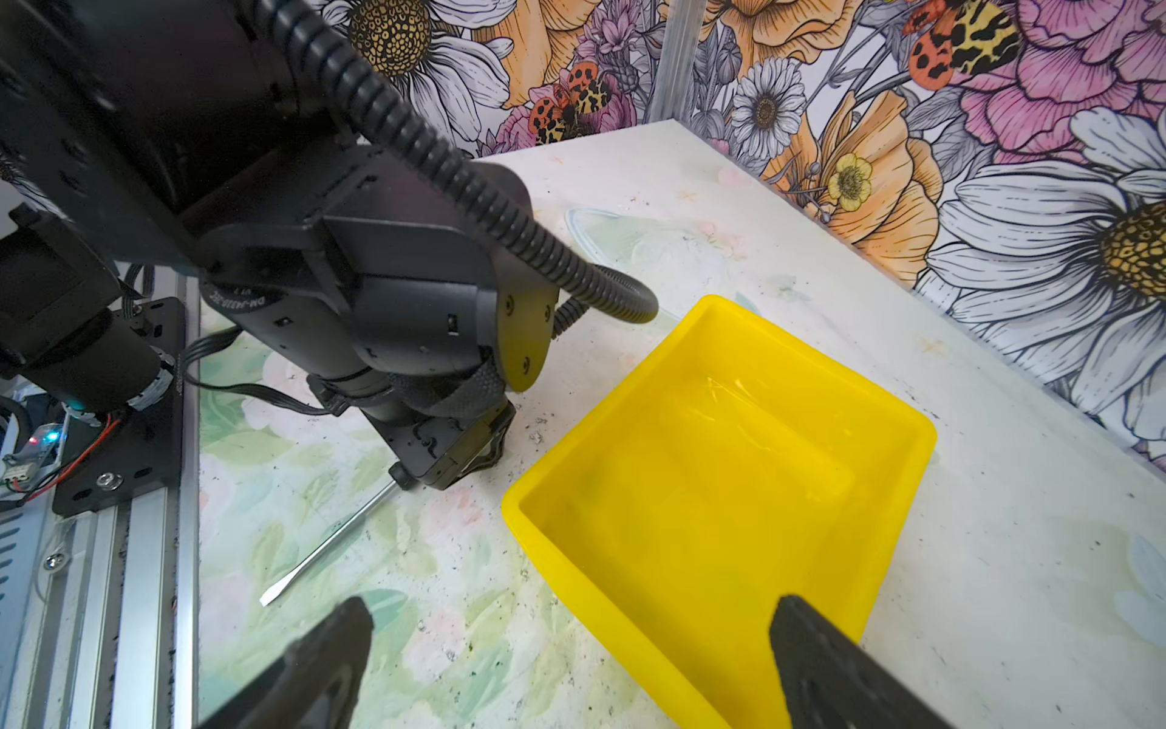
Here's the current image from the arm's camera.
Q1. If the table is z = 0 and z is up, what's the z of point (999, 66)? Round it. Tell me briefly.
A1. It's 18cm up.

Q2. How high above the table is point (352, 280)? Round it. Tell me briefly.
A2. Its height is 21cm.

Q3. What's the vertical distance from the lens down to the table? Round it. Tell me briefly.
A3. It's 30cm up.

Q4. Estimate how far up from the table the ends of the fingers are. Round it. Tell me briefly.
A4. The drop is 19cm.

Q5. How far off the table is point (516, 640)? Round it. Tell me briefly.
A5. It's 0cm up.

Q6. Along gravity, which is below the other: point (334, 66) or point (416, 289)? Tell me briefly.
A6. Point (416, 289) is lower.

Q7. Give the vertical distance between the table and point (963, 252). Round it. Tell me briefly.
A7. It's 4cm up.

